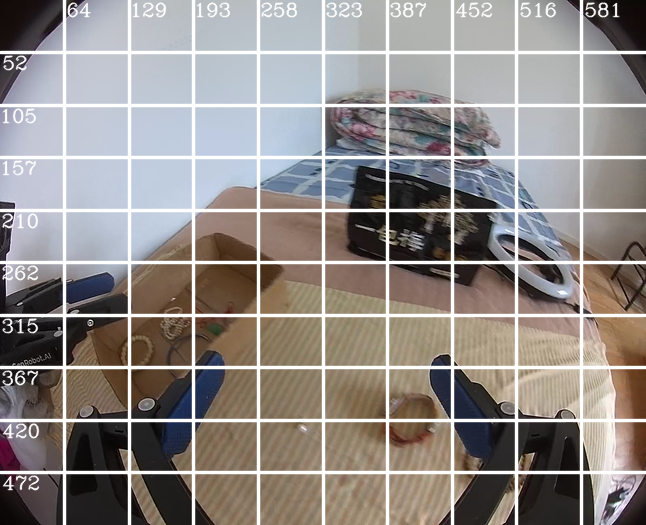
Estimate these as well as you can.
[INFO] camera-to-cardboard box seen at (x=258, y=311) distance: 28 cm
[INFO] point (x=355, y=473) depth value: 19 cm
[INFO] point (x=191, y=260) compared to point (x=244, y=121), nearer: Point (x=191, y=260)
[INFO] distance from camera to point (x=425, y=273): 40 cm
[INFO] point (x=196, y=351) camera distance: 28 cm
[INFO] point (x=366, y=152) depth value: 99 cm
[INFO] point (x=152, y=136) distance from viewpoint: 35 cm
